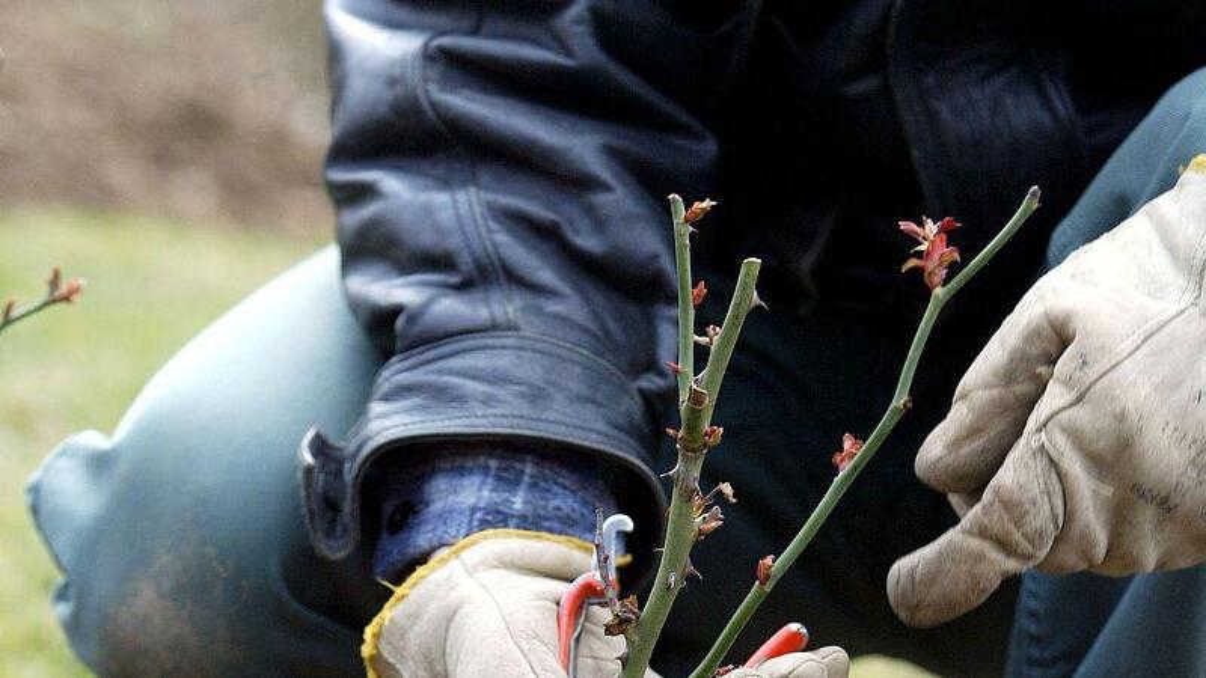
Operator: Set the gripper width for the jacket cuff seen at x=489, y=410: how wide is it?
Robot: 148 mm or so.
Operator: What does the glove thumb seen at x=982, y=543 measure lengthwise?
Robot: It's about 75 mm long.
Operator: I'm curious how wide the glove finger seen at x=995, y=398 is.
Robot: It measures about 27 mm.
Operator: How much is the distance from the glove thumb seen at x=982, y=543 to the glove finger seen at x=995, y=398?
Robot: I get 52 mm.
Operator: Compare the depth of the jacket cuff seen at x=489, y=410 and the glove thumb seen at x=982, y=543; which is closer to the camera?
Robot: The glove thumb, I think.
